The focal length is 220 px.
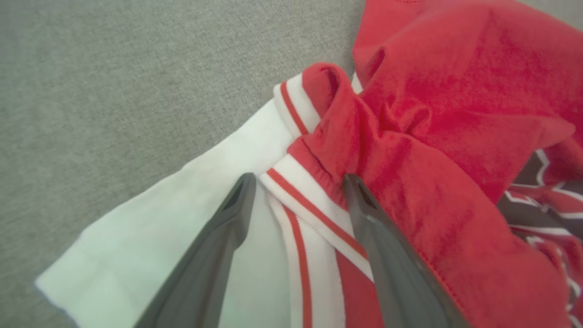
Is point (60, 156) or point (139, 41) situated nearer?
point (60, 156)

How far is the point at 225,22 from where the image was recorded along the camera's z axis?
0.127 m

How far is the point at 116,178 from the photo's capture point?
9.0 centimetres

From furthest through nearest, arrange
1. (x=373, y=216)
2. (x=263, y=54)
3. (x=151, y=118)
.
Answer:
(x=263, y=54)
(x=151, y=118)
(x=373, y=216)

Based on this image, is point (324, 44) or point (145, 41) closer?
point (145, 41)

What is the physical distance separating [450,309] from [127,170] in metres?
0.120

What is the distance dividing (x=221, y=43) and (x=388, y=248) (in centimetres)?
13.0

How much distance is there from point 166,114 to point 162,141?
1.4 centimetres

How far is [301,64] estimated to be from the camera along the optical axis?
0.130 m

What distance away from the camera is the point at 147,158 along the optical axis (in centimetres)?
9.5

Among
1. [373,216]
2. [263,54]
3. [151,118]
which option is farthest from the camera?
[263,54]

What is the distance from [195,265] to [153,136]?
2.59 inches

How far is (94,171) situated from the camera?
0.089m

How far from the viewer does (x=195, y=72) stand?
0.368ft

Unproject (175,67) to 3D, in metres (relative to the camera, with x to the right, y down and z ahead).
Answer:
(-0.060, -0.053, 0.111)

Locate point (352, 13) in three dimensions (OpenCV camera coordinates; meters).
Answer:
(0.042, -0.110, 0.152)

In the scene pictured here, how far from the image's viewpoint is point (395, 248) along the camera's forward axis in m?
0.068

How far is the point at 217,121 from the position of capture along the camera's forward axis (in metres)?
0.107

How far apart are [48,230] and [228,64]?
107mm

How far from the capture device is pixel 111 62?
10.4cm

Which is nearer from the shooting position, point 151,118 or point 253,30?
point 151,118

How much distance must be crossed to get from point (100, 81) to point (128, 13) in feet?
0.150

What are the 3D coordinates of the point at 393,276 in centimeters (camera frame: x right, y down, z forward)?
(2.9, 3.0, 6.3)
